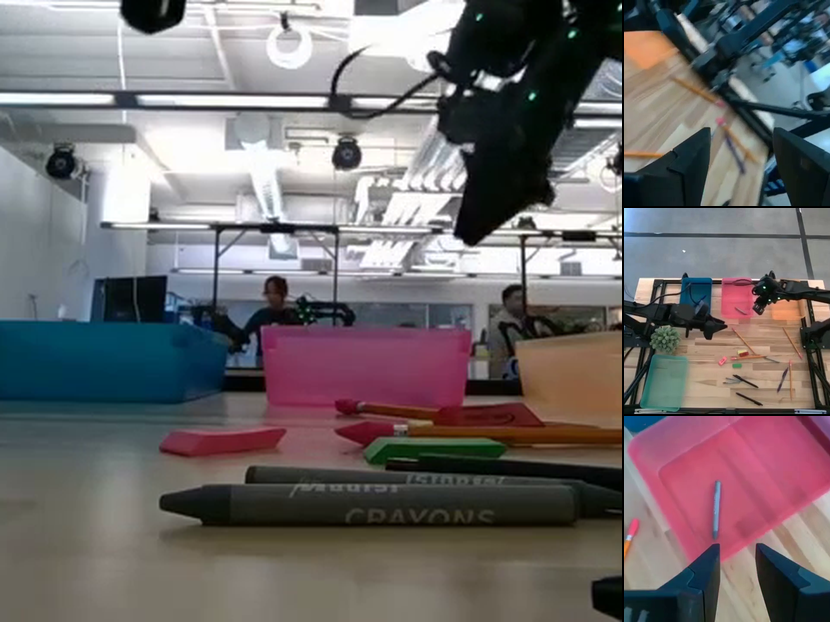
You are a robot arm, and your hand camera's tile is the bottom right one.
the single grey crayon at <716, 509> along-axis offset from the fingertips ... 0.16 metres
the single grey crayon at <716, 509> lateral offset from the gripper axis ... 0.02 metres to the left
